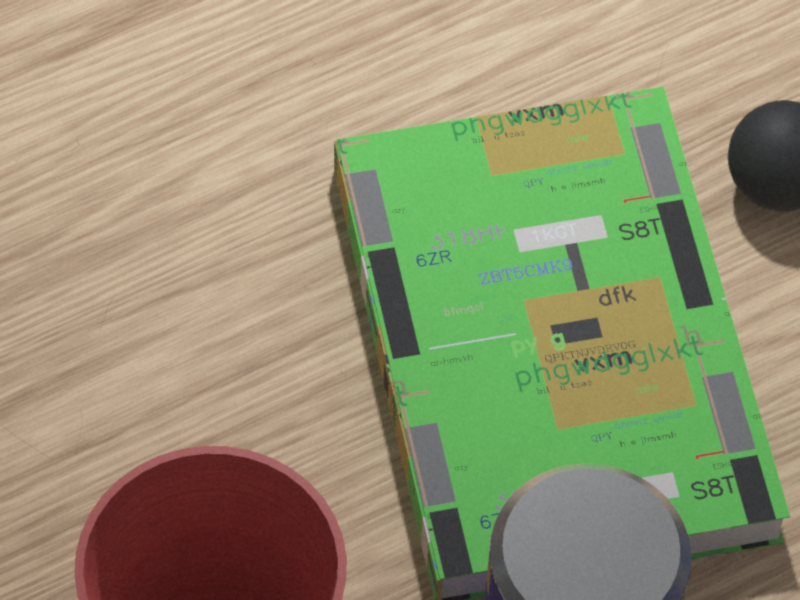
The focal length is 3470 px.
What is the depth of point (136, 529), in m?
1.197
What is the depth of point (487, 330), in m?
1.288
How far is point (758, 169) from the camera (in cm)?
131.4
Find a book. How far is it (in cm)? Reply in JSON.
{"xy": [552, 322], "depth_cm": 129.1}
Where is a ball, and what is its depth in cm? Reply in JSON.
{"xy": [768, 156], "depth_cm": 131.1}
